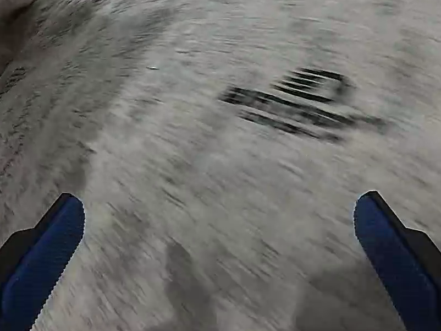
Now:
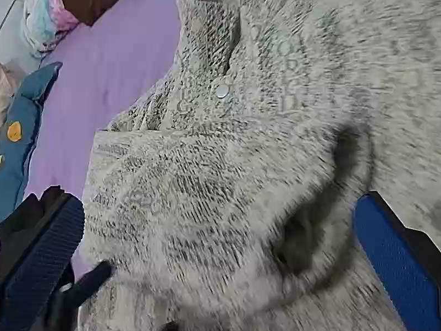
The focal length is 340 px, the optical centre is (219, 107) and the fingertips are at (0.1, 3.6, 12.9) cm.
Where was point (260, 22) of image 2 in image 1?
out of view
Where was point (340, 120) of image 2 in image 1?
[383, 47]
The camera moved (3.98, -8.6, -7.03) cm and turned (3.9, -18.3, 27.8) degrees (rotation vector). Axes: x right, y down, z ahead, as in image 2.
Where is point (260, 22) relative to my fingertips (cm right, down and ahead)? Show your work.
Match in image 1: out of view, so can't triangulate
Depth by eye ≈ 32.3 cm
Right of the camera ≈ 4.0 cm
Down from the camera ≈ -8.3 cm
Offset = (right, down, depth) − fingertips = (4.0, -8.3, 32.3) − (0.1, 3.6, 12.9) = (3.9, -11.9, 19.4) cm
If I closed now, would that point be between the fingertips? no
